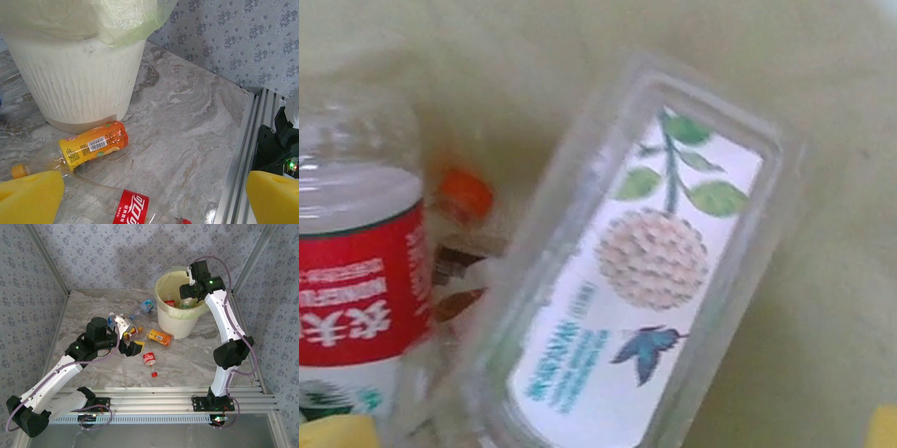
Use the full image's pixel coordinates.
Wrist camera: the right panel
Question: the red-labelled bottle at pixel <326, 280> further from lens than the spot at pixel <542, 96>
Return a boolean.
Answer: false

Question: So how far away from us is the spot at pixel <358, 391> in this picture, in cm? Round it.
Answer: 23

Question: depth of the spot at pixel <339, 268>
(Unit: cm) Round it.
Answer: 21

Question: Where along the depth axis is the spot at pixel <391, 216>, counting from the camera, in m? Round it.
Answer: 0.21

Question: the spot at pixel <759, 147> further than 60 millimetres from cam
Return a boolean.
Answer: true

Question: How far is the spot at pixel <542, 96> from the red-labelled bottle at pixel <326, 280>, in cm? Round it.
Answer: 11

